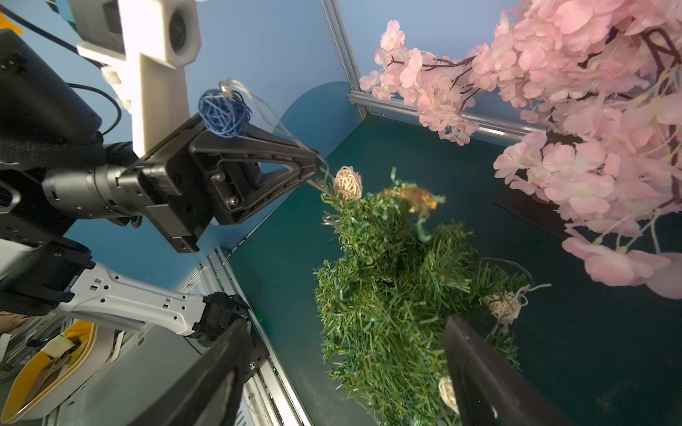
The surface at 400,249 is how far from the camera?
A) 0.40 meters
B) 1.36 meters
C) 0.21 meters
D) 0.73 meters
C
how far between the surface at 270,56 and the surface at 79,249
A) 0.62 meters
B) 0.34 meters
A
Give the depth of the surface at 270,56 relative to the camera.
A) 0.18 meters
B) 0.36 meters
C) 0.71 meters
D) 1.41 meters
C
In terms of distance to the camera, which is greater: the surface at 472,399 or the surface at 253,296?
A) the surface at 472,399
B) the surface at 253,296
B
